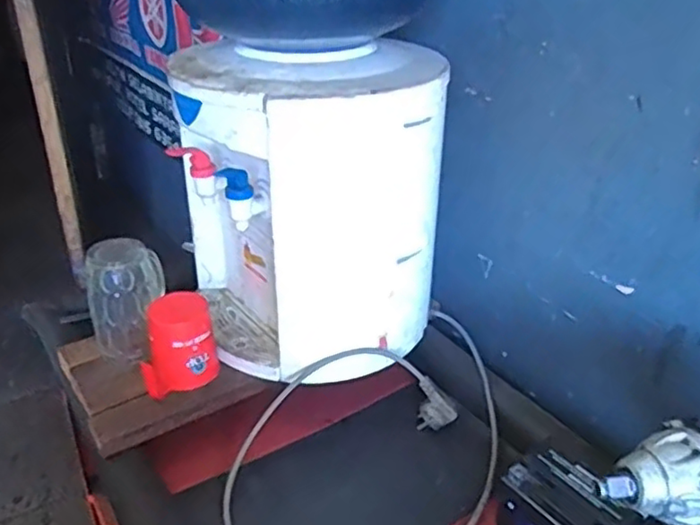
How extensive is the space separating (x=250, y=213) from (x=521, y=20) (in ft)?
1.074

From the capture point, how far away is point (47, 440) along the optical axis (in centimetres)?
116.7

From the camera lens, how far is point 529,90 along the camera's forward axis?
25.30 inches

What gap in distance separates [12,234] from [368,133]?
1515 mm

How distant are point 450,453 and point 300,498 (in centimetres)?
17.0

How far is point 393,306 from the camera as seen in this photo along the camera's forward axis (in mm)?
700

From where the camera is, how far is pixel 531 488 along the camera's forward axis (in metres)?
0.583

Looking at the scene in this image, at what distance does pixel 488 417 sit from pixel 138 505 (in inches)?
14.66

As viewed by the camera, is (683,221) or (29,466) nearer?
(683,221)

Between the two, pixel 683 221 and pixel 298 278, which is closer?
pixel 683 221

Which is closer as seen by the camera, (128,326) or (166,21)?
(128,326)

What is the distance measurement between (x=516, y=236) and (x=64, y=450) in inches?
34.81

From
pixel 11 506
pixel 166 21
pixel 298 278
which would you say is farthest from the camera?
pixel 166 21

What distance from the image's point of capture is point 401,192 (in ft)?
2.095

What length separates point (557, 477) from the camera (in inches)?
22.92

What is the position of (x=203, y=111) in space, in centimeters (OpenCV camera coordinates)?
(-13.6, -14.0, 59.7)

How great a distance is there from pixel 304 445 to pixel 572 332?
0.320 metres

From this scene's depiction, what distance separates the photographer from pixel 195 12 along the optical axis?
596 millimetres

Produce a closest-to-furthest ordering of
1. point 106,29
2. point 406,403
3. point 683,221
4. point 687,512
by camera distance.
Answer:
point 687,512
point 683,221
point 406,403
point 106,29

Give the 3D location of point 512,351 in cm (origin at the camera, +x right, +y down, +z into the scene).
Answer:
(19.3, 10.6, 76.9)

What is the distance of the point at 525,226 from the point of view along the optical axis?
2.259 ft

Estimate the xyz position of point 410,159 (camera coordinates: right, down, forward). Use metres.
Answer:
(0.058, -0.100, 0.626)

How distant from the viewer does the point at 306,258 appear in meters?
0.644
